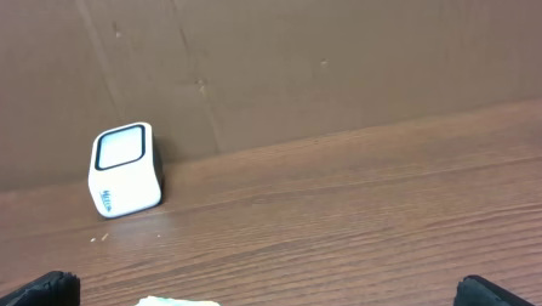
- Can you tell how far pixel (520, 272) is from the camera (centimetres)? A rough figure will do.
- Close to 31 centimetres.
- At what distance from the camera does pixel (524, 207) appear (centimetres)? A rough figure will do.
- That's 38 centimetres.
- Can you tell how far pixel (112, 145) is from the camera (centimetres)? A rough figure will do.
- The camera is 56 centimetres from pixel (112, 145).
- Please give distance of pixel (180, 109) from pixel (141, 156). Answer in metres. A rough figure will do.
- Around 0.12 metres.
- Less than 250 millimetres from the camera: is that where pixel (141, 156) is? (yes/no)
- No
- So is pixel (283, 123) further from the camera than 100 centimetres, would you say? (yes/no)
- No
